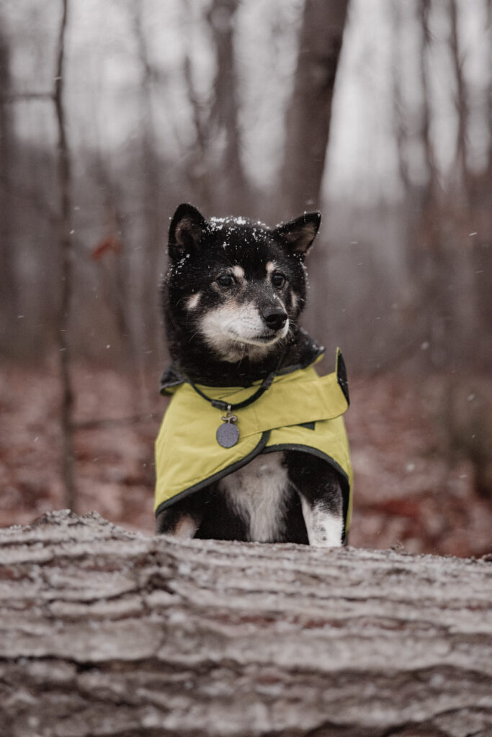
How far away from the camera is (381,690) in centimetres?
158

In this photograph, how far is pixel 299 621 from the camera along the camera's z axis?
1.68 meters

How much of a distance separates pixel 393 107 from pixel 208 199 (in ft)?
31.1

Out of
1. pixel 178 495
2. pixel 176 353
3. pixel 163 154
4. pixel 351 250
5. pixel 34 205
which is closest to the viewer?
pixel 178 495

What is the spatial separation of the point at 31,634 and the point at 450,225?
28.2ft

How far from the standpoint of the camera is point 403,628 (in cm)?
170

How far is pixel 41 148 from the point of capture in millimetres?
15617

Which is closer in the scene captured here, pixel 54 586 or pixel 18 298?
pixel 54 586

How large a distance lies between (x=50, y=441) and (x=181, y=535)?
5632 millimetres

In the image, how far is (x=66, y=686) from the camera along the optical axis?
152cm

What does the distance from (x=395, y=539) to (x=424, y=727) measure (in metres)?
4.58

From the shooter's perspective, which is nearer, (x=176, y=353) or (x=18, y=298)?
(x=176, y=353)

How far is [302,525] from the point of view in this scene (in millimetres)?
2680

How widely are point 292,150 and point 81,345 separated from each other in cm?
1243

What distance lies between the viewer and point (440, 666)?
163cm

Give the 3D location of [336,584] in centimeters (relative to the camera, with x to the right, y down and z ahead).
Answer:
(28, 68, 183)

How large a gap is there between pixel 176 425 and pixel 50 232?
1156 centimetres

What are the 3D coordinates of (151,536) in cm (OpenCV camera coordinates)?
(-32, 57, 198)

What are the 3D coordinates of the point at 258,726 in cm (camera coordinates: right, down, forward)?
(3, 92, 150)

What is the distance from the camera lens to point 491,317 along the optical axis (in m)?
8.24

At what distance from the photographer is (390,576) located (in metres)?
1.88

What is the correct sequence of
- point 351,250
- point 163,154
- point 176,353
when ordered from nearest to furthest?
point 176,353
point 163,154
point 351,250

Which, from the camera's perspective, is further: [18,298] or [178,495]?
[18,298]
